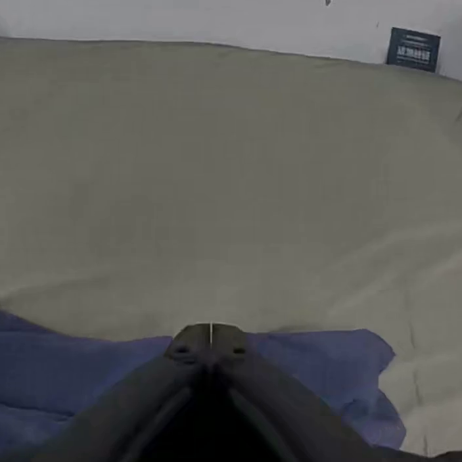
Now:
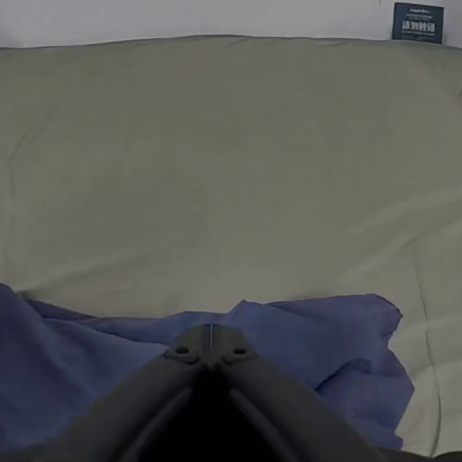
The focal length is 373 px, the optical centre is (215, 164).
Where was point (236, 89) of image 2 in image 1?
[227, 102]
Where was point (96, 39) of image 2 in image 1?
[86, 36]
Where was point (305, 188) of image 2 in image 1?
[294, 212]
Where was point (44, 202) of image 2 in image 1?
[18, 204]
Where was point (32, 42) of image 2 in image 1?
[21, 33]
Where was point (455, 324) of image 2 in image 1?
[442, 365]
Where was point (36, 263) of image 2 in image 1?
[6, 270]
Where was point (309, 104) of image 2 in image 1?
[301, 124]
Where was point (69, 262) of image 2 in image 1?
[41, 273]
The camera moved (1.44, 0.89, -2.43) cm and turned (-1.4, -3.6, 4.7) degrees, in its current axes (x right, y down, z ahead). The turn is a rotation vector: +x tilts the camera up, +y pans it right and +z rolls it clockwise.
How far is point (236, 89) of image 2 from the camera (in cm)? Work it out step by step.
Match in image 1: (227, 102)
Lens distortion: small
Without the rotation = (227, 102) rotated by (1.4, 3.6, -4.7) degrees = (245, 91)
Disparity in x = 245 - 236 = 9 px, too small to triangulate
Depth by eye ~ 76.5 cm
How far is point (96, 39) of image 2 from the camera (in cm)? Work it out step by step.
Match in image 1: (86, 36)
Lens distortion: too large to triangulate
Depth by eye ~ 129.6 cm
